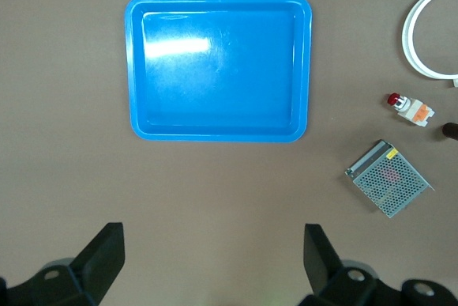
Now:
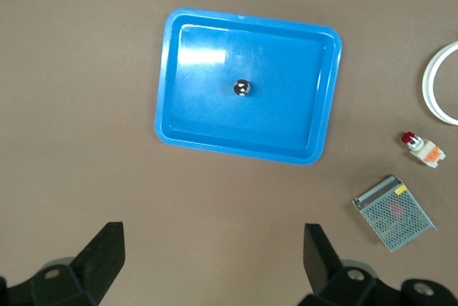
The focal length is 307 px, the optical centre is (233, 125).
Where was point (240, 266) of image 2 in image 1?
[240, 252]
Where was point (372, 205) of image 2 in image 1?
[365, 173]
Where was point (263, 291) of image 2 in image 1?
[267, 273]
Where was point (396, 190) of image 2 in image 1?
[388, 155]
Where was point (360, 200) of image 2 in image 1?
[352, 170]
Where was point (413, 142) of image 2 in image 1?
[399, 103]
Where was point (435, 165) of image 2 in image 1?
[425, 124]
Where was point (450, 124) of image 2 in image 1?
[436, 79]
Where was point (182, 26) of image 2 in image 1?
[144, 15]
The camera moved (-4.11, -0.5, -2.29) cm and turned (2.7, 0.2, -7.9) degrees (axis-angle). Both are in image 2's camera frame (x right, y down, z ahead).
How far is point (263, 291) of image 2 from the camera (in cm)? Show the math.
In image 1: (267, 273)
Lens distortion: small
Corrected for the turn = (267, 273) rotated by (-2.7, -0.2, 7.9) degrees = (245, 294)
Shift in x = 245 - 263 = -18 px
Pixels from centre = 245 - 233 = 12 px
Depth = (focal length * move right - pixels from centre * move ahead) / shift = (307 * (-4.11) - 12 * (-2.29)) / (-18) = (-1261.77 - (-27.48)) / (-18) = -1234.29 / (-18) = 68.6 cm
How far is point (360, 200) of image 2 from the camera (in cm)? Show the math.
In image 1: (352, 170)
Lens distortion: small
Corrected for the turn = (352, 170) rotated by (-2.7, -0.2, 7.9) degrees = (344, 201)
Shift in x = 344 - 360 = -16 px
Pixels from centre = 344 - 233 = 111 px
Depth = (focal length * move right - pixels from centre * move ahead) / shift = (307 * (-4.11) - 111 * (-2.29)) / (-16) = (-1261.77 - (-254.19)) / (-16) = -1007.58 / (-16) = 63.0 cm
